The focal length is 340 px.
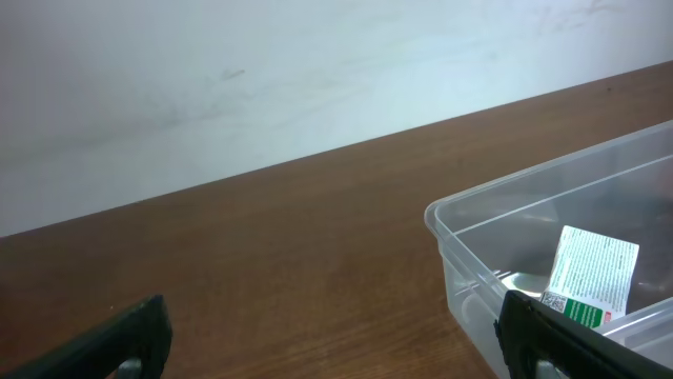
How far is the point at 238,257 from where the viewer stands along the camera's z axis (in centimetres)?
41.2

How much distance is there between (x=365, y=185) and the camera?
50.0 centimetres

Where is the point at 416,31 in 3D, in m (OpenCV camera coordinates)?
(0.132, -0.264, 0.564)

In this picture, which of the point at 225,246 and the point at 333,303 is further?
the point at 225,246

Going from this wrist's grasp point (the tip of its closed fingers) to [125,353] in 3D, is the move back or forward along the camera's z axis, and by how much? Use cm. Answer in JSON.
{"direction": "back", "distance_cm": 1.9}

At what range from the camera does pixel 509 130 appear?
56.2cm

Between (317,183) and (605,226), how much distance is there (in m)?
0.36

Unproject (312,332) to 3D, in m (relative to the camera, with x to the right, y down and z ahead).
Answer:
(-0.022, 0.124, 0.299)

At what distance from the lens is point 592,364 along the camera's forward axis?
6.2cm

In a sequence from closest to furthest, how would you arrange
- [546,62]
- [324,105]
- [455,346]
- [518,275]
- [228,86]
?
[455,346]
[518,275]
[228,86]
[324,105]
[546,62]

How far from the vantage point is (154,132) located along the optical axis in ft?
1.83

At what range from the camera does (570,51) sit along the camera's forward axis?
630 millimetres

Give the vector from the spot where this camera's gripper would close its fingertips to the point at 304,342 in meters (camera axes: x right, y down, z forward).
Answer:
(-0.027, 0.096, 0.196)

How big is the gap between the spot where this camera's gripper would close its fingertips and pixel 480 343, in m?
0.21

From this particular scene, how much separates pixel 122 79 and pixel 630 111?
2.592 feet

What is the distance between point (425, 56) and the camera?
58.6 cm

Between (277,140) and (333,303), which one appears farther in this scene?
(277,140)

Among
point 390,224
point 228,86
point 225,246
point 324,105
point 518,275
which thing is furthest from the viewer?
point 324,105

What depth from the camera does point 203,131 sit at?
57.4 cm

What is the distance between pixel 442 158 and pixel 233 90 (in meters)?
0.35

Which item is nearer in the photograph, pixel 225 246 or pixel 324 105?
pixel 225 246

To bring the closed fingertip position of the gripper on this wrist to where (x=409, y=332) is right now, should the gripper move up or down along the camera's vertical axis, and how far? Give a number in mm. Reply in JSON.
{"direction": "down", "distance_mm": 83}

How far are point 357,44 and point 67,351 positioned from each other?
56.8 cm

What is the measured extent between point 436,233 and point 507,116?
471 mm

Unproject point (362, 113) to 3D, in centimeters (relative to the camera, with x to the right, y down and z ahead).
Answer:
(4.4, -13.8, 61.3)

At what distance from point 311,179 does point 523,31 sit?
455 millimetres

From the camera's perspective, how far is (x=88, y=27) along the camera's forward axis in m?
0.48
